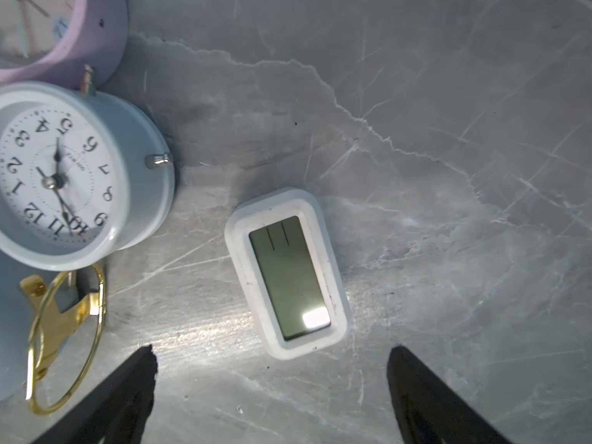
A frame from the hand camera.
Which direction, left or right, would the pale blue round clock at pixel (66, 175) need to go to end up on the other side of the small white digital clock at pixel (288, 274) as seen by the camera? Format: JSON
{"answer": "right"}
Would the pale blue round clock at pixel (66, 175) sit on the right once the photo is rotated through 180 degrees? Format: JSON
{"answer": "yes"}
